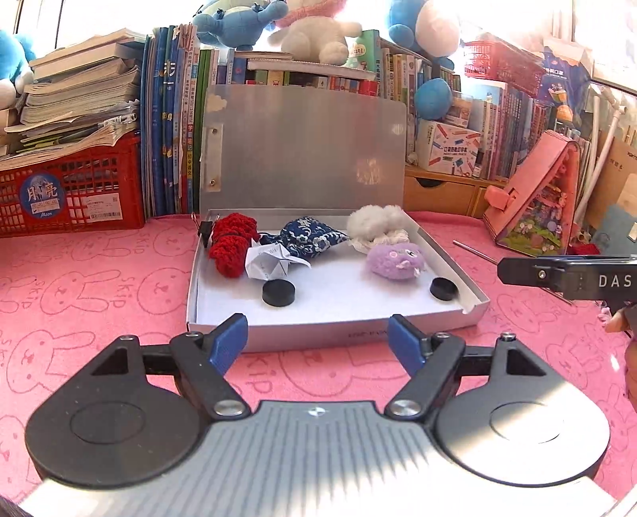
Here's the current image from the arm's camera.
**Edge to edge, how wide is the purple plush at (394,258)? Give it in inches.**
1.7 in.

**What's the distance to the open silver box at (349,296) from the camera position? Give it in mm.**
313 mm.

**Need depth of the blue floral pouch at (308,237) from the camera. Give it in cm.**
35.6 cm.

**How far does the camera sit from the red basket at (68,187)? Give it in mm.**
322 mm.

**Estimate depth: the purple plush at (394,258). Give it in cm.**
32.8 cm.

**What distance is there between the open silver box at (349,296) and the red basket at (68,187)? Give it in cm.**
43.2 cm.

